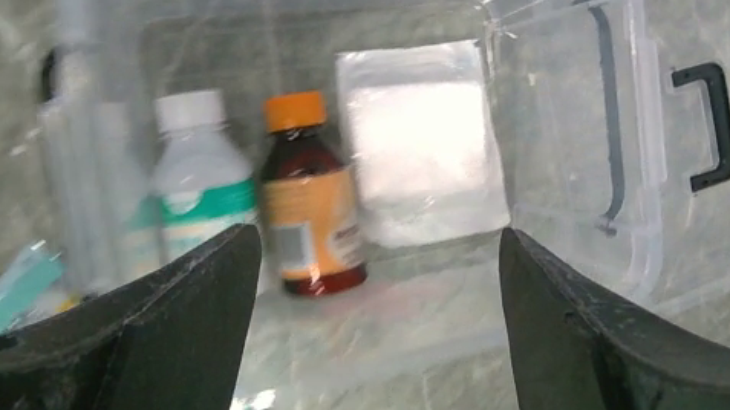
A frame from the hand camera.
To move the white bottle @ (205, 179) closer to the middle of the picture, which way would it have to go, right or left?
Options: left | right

right

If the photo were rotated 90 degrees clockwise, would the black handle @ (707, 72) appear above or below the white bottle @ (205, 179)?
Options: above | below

below

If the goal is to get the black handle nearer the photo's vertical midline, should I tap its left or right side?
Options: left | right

right

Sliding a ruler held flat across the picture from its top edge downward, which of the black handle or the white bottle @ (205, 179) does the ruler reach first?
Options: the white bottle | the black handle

the black handle

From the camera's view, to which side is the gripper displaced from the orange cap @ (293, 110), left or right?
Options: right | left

right

